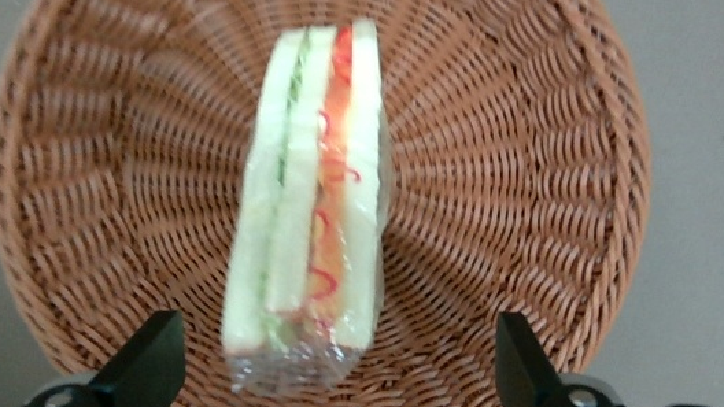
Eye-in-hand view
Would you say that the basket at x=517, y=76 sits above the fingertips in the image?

Yes

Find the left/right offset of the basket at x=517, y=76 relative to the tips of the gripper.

82 millimeters right

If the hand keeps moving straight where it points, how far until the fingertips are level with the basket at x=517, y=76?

124 millimeters

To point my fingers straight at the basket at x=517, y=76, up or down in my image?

Up

